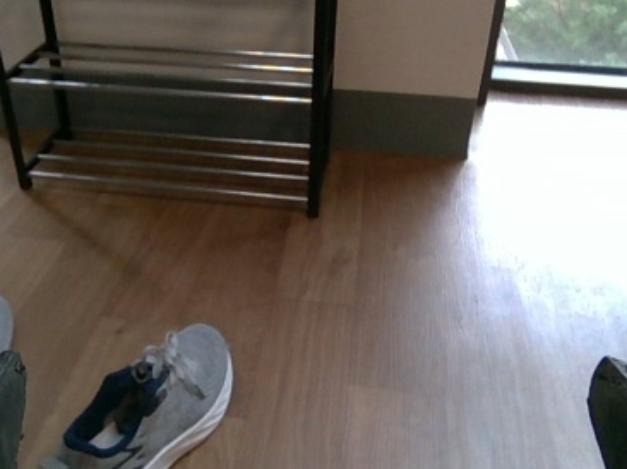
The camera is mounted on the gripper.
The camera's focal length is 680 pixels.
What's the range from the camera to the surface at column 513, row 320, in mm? approx. 900 millimeters
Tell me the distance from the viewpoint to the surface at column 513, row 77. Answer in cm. approx. 160 centimeters
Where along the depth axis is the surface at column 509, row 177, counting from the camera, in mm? approx. 1230 millimeters
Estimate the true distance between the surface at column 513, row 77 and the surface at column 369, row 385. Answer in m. approx. 1.04 meters
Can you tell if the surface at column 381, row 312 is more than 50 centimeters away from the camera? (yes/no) yes
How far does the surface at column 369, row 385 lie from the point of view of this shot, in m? approx. 0.79 meters
